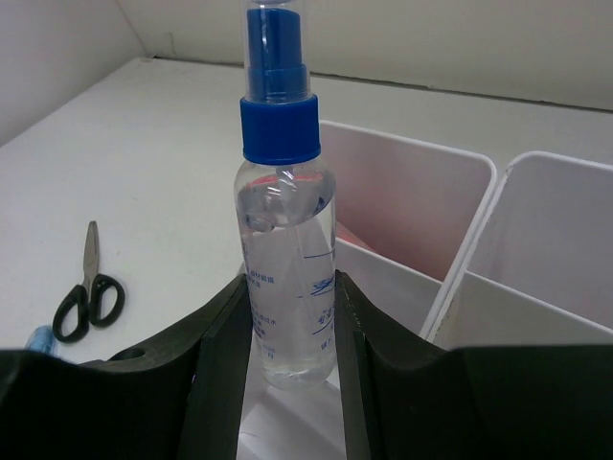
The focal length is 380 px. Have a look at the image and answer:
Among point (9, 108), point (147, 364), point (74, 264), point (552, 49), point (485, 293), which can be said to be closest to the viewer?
point (147, 364)

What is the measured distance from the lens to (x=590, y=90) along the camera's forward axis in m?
0.349

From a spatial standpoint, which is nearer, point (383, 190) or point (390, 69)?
point (383, 190)

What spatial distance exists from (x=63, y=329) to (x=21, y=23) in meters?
0.605

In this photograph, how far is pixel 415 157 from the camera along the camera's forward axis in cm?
16.6

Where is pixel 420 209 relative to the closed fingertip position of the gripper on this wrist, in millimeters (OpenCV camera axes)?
(59, -30, 33)

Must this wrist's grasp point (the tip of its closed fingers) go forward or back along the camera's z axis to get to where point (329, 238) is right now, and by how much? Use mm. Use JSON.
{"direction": "back", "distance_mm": 29}

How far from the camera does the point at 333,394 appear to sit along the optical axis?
0.230m

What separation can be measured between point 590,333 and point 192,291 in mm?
273

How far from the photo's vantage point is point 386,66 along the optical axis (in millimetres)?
464

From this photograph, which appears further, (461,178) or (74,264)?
(74,264)

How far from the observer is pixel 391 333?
0.086 m

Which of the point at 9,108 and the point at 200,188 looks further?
the point at 9,108

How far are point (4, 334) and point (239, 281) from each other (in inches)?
13.34

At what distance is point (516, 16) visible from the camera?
1.111ft

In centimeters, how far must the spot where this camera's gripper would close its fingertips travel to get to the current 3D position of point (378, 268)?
3.6

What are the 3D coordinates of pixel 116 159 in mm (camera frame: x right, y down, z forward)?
(-257, -98, 502)

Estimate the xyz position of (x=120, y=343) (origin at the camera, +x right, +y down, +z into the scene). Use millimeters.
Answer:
(-152, 89, 303)

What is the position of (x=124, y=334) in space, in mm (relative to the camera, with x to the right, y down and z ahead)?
(-151, 84, 308)

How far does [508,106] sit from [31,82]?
772 mm

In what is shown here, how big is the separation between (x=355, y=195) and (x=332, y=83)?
0.325 metres

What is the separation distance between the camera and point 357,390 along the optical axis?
0.079 m

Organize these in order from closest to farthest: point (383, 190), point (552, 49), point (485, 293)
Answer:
point (485, 293) → point (383, 190) → point (552, 49)

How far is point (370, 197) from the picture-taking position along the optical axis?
0.200 metres

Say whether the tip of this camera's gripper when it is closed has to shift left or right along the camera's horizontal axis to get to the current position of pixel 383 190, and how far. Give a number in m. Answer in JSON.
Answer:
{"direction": "right", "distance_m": 0.043}

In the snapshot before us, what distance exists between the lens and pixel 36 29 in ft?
2.155

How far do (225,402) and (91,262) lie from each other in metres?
0.344
